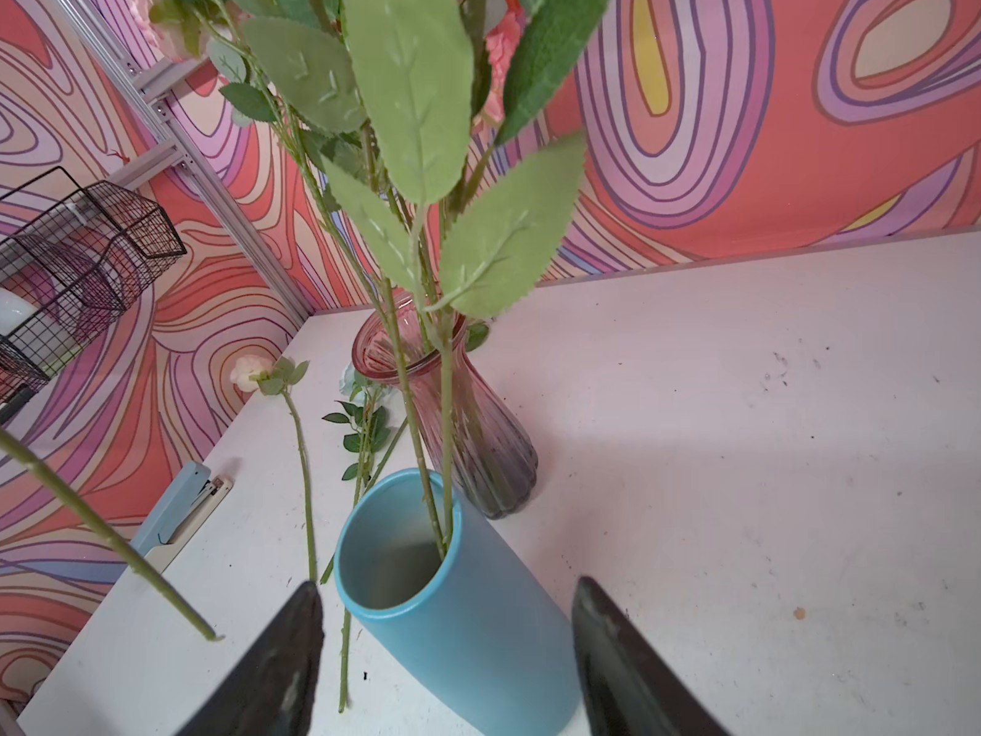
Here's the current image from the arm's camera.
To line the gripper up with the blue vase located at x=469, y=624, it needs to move 1.2 centimeters to the right.
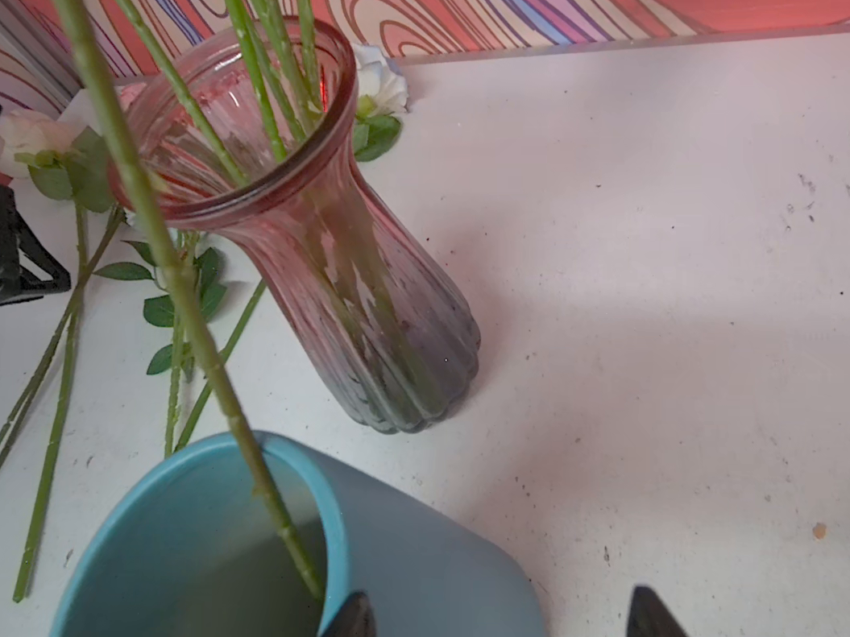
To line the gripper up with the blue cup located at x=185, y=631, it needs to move 8.6 centimeters to the left.
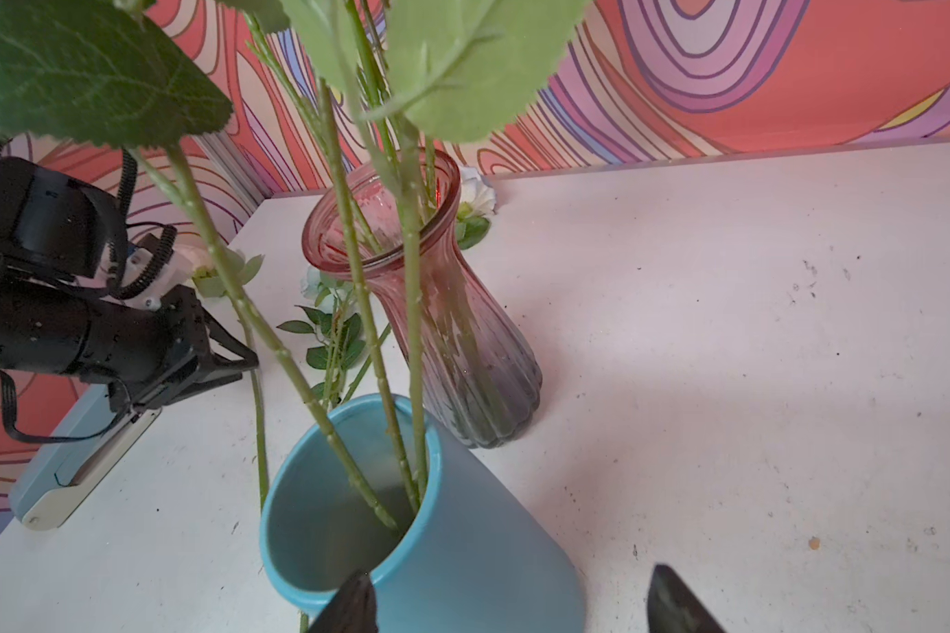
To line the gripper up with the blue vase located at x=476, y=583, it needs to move 1.2 centimeters to the left.
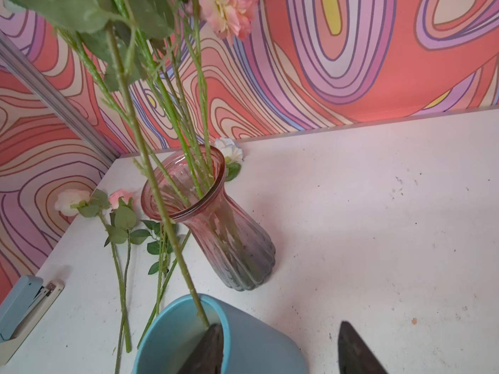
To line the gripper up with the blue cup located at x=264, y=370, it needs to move 1.1 centimeters to the left.
